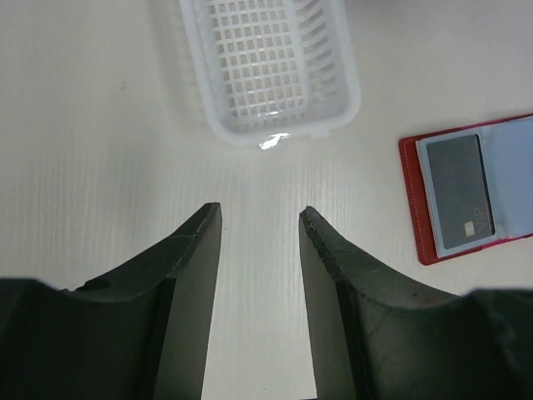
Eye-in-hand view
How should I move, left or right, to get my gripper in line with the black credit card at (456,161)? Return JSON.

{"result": "right"}

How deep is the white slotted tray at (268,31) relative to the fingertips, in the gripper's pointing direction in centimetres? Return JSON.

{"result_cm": 18}

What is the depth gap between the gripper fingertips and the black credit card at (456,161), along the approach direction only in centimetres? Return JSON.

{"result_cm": 12}

